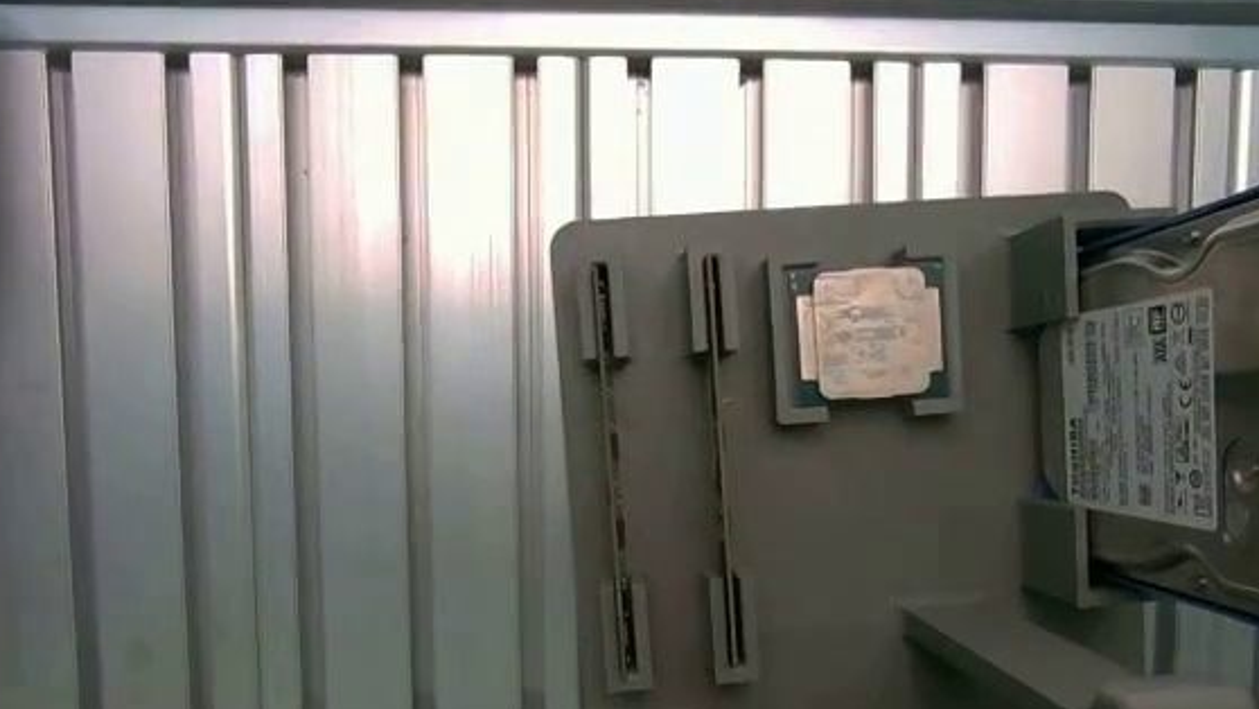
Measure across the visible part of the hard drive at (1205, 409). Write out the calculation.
Physical size ≈ 10.0 cm
Endpoints: (1205, 215), (1205, 601)
Size in pixels = 601 − 215 = 386 px
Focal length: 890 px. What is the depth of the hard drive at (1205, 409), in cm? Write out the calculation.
Distance = focal length × physical size ÷ size in pixels = 890 × 10.0 ÷ 386 = 23.1 cm
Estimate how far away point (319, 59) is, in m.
0.31
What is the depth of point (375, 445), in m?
0.32
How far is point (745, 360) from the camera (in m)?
0.31
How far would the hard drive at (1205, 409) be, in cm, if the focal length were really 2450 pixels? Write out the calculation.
Distance = focal length × physical size ÷ size in pixels = 2450 × 10.0 ÷ 386 = 63.5 cm
